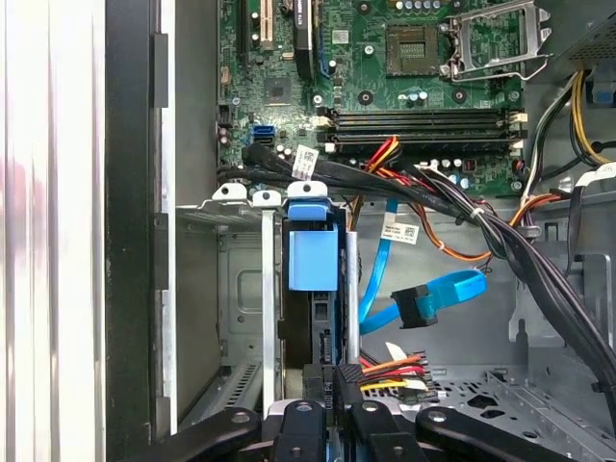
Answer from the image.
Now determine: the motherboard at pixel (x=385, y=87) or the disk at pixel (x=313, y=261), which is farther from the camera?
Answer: motherboard
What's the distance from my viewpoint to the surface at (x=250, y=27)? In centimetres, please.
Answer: 31.0
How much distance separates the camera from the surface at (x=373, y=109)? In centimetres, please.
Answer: 30.8
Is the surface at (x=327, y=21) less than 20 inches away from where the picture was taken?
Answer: yes
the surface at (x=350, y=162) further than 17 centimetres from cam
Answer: yes
